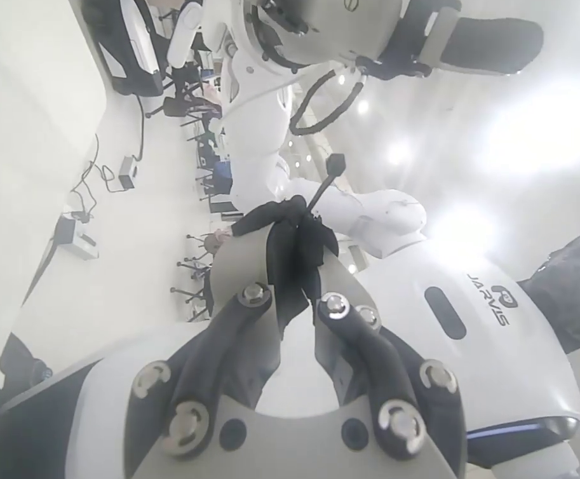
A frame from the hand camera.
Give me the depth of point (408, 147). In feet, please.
Approx. 22.4 ft
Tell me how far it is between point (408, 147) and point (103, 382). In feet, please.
Approx. 25.0 ft
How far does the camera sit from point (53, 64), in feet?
Approx. 1.3 ft
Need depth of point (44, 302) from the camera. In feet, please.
Approx. 4.4 ft
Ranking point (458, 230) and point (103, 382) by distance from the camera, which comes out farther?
Point (458, 230)
